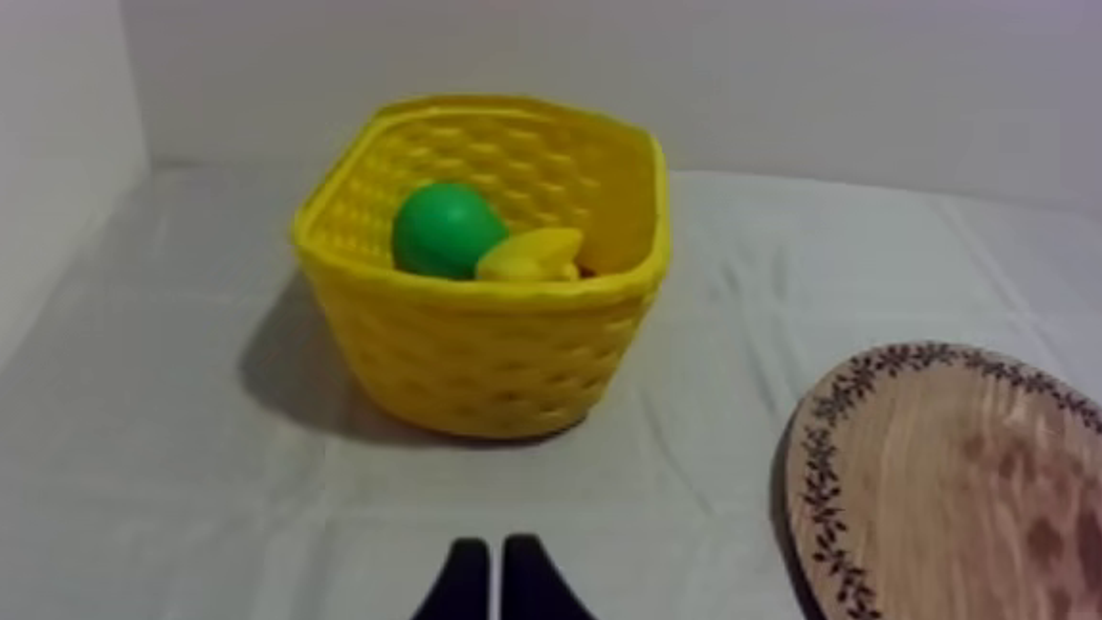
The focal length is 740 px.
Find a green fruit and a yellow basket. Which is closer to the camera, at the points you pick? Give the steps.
Green fruit: at (448, 226), depth: about 42.9 cm
Yellow basket: at (488, 354), depth: about 33.9 cm
Depths: 33.9 < 42.9
Closer: yellow basket
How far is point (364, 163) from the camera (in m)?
0.442
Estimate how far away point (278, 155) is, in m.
0.654
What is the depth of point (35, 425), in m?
0.401
